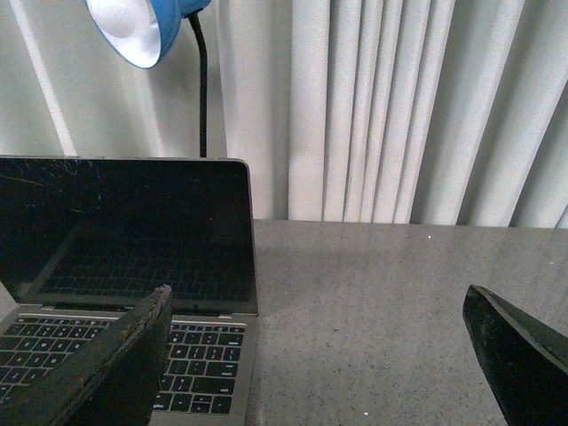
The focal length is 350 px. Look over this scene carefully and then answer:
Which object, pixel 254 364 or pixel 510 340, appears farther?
pixel 254 364

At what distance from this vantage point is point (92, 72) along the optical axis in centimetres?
53.0

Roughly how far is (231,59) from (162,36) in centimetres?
15.1

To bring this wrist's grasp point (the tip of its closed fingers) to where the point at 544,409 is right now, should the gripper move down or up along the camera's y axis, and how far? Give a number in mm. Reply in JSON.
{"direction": "down", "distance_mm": 18}

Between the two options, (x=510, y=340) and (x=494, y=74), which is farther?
(x=494, y=74)

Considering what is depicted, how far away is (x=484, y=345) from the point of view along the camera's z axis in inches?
3.62

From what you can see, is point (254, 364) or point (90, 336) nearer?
point (254, 364)

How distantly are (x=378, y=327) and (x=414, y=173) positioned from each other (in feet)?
0.875

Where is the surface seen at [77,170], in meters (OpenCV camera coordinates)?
(-0.180, -0.040, 0.305)

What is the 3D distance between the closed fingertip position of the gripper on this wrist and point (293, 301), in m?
0.366

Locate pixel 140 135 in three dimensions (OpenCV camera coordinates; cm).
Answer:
(-24.5, -14.0, 59.9)

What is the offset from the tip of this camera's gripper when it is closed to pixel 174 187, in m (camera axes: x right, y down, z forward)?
(-0.105, -0.049, 0.212)

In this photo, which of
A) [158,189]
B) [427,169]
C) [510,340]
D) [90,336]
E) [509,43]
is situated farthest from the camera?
[427,169]

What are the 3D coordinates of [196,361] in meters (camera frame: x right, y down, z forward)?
(-0.093, 0.152, 0.371)

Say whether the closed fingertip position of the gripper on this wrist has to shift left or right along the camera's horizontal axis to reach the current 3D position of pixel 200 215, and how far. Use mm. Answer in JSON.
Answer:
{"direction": "left", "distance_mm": 87}

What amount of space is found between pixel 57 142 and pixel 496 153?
2.452ft

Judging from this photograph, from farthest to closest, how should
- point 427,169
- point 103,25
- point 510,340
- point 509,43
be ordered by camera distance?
point 427,169, point 509,43, point 103,25, point 510,340

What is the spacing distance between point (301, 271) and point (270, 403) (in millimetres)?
204

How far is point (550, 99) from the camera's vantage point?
18.94 inches

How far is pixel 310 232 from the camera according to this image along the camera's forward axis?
595mm

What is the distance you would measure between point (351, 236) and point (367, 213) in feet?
0.198

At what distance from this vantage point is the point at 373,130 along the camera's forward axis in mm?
530

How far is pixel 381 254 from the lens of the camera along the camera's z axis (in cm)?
54.3

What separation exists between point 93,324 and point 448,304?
440mm

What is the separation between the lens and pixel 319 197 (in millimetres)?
601

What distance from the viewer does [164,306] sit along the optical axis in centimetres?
9.1

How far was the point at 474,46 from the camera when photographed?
475mm
